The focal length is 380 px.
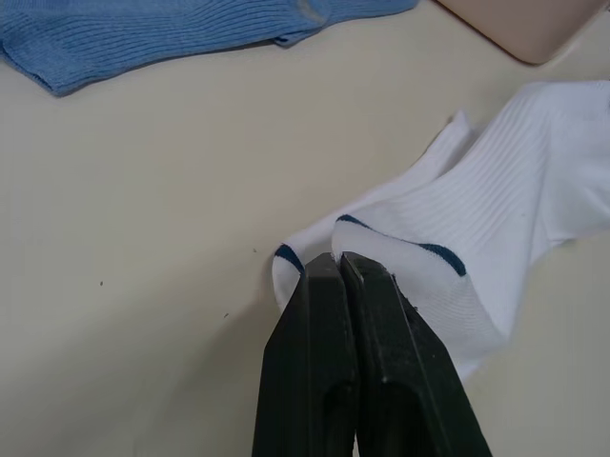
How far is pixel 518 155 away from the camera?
0.18 meters

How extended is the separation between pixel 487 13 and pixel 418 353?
0.37 meters

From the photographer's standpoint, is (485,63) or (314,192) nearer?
(314,192)

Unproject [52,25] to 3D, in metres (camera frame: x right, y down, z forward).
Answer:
(-0.122, -0.098, 0.181)

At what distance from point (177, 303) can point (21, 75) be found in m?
0.13

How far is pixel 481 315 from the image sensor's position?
0.436 feet

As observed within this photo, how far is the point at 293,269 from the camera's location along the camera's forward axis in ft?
0.47

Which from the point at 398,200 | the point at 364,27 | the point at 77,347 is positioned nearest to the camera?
the point at 77,347

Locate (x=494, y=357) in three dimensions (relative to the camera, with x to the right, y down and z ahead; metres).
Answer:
(0.077, 0.052, 0.151)

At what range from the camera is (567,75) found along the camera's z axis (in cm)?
36.3

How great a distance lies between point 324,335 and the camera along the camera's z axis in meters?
0.06

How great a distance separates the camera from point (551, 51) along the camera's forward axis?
0.34m

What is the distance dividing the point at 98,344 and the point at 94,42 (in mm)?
152

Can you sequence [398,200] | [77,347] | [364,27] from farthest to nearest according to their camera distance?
[364,27]
[398,200]
[77,347]

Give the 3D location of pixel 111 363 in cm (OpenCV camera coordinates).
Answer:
(-5.9, 4.1, 11.4)

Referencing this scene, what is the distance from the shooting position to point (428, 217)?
0.525 feet

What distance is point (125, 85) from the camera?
183mm

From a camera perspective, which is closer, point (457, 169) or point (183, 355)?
point (183, 355)

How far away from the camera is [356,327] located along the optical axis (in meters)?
0.07

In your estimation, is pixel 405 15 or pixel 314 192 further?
pixel 405 15

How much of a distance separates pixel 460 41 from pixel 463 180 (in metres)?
0.23

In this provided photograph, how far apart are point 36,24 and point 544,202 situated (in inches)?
10.31

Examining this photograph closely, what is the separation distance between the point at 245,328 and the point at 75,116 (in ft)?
0.40
